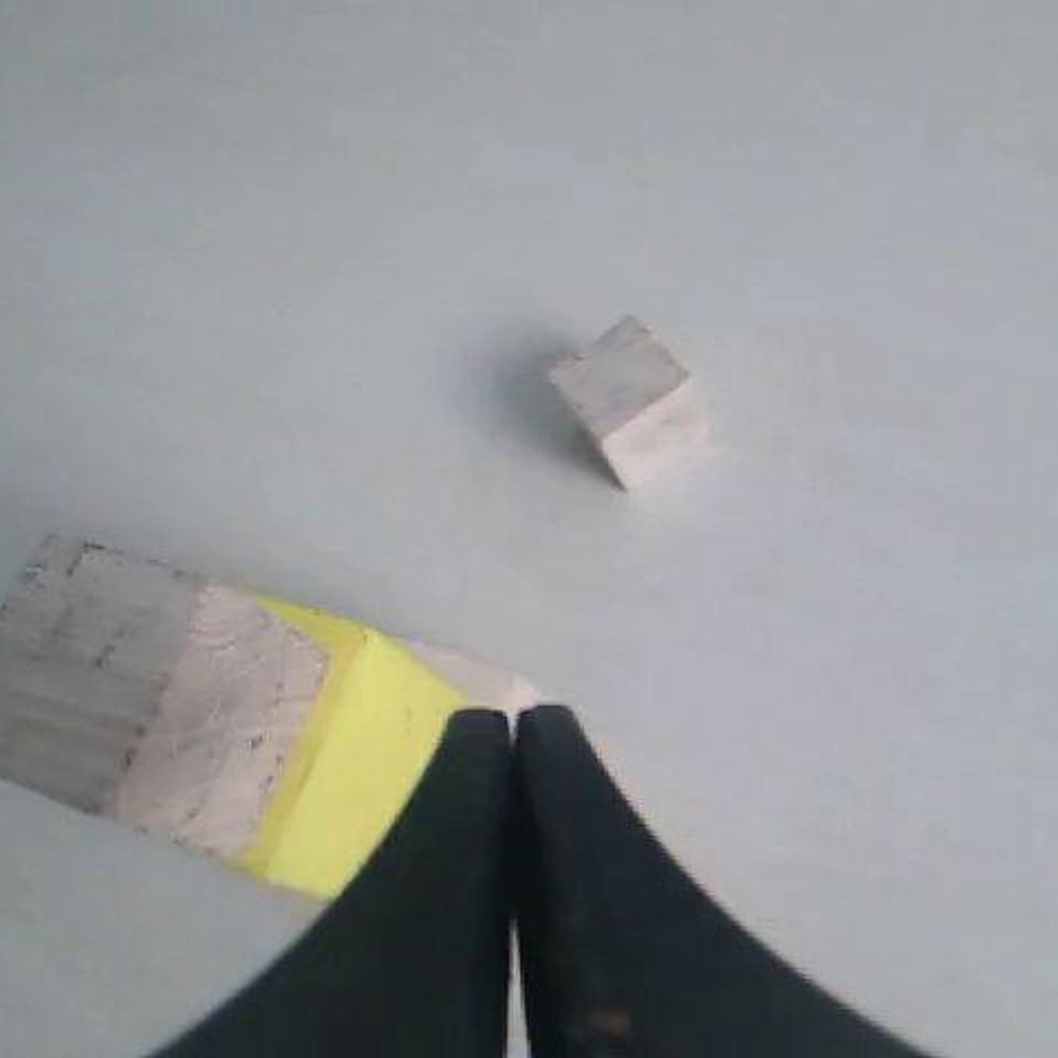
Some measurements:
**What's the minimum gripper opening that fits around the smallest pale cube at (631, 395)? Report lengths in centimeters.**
I'd estimate 3.9 cm.

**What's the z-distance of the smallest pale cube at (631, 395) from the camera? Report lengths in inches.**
Around 14.8 in.

